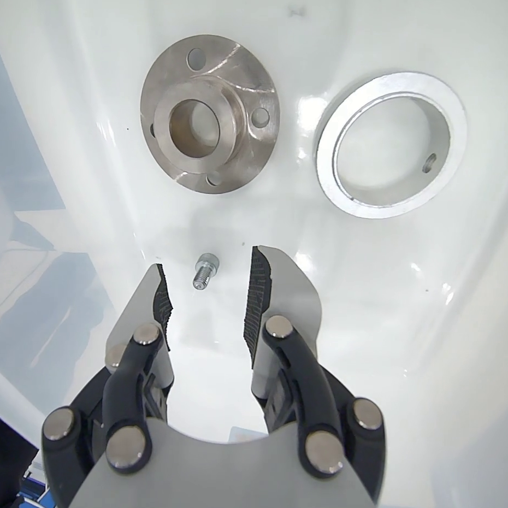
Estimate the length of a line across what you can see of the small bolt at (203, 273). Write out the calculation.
True size ≈ 2.2 cm
Edges: (196, 288), (213, 254)
Size in pixels = √((213 - 196)² + (288 - 254)²) = 38 px
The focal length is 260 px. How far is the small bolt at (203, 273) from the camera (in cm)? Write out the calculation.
Depth = focal length × true size / size in pixels = 260 × 2.2 / 38 = 15.1 cm
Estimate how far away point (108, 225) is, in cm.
15.3
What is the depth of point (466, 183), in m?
0.10
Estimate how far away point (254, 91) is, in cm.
8.9
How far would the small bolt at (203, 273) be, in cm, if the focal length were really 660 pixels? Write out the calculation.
Depth = focal length × true size / size in pixels = 660 × 2.2 / 38 = 38.2 cm
